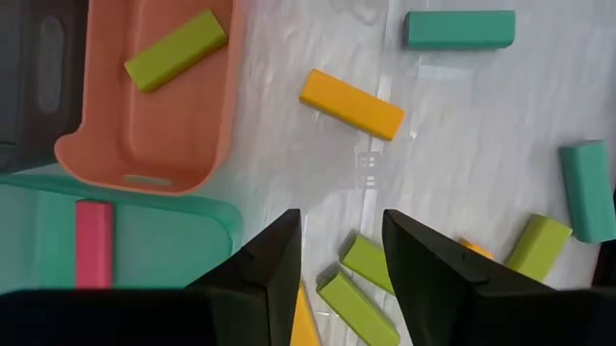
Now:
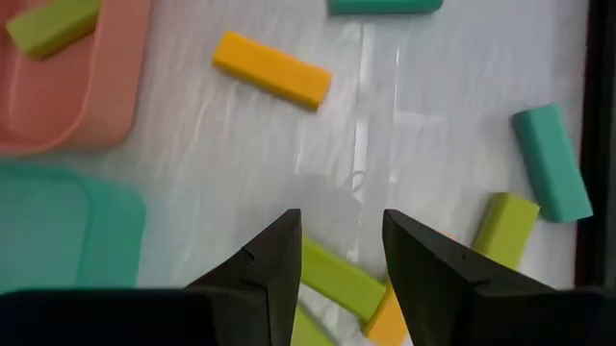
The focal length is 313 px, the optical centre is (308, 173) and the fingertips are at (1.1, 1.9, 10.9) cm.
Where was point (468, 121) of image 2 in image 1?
[517, 152]
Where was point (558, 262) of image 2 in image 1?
[581, 275]
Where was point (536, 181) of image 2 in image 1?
[573, 206]
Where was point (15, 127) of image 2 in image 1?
[138, 159]
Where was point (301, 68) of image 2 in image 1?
[378, 107]
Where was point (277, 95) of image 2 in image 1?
[355, 127]
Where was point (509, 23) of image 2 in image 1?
[572, 57]
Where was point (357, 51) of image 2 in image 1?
[426, 85]
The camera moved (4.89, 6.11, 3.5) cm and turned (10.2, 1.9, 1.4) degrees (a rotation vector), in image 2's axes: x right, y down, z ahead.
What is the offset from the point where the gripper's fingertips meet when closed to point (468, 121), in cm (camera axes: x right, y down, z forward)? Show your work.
Same point in image 1: (517, 152)
Lens distortion: small
Corrected for the turn = (517, 152) rotated by (-10.2, -1.9, -1.4) degrees = (503, 203)
Disparity in y = 203 - 121 = 82 px
Pixels from centre = 203 - 173 = 30 px
Depth = (focal length · move down - pixels from centre · move ahead) / disparity = (313 · 6.11 - 30 · 3.5) / 82 = (1912.43 - 105) / 82 = 1807.43 / 82 = 22.0 cm
Right of the camera = (x - centre x) · depth / focal length = (468 - 308) · 22.0 / 313 = 11.2 cm
Down from the camera = (y - centre y) · depth / focal length = (121 - 173) · 22.0 / 313 = -3.7 cm
Offset = (right, down, depth) - fingertips = (11.2, -3.7, 22.0) - (1.1, 1.9, 10.9) = (10.1, -5.6, 11.1) cm
Between the fingers? no
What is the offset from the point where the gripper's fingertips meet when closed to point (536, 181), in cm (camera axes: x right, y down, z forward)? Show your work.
Same point in image 1: (573, 206)
Lens distortion: small
Corrected for the turn = (573, 206) rotated by (-10.2, -1.9, -1.4) degrees = (565, 256)
Disparity in y = 256 - 181 = 75 px
Pixels from centre = 256 - 173 = 83 px
Depth = (focal length · move down - pixels from centre · move ahead) / disparity = (313 · 6.11 - 83 · 3.5) / 75 = (1912.43 - 290.5) / 75 = 1621.93 / 75 = 21.6 cm
Right of the camera ≈ 16.0 cm
Down from the camera ≈ 0.5 cm
Offset = (right, down, depth) - fingertips = (16.0, 0.5, 21.6) - (1.1, 1.9, 10.9) = (14.9, -1.4, 10.7) cm
Between the fingers? no
